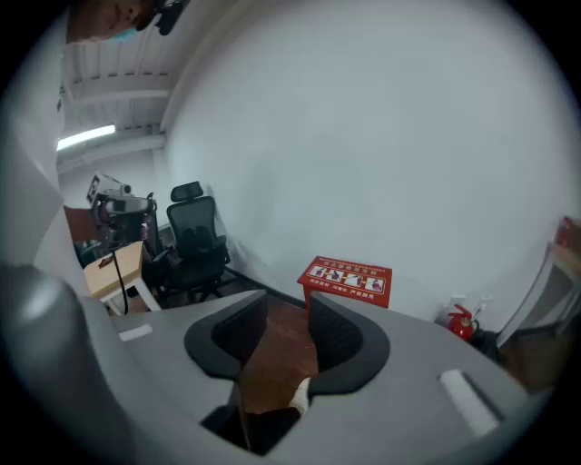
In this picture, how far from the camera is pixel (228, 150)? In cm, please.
About 79.4cm.

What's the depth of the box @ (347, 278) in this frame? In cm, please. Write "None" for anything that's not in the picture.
About 54.1cm.

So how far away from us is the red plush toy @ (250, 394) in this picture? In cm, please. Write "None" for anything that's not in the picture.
None

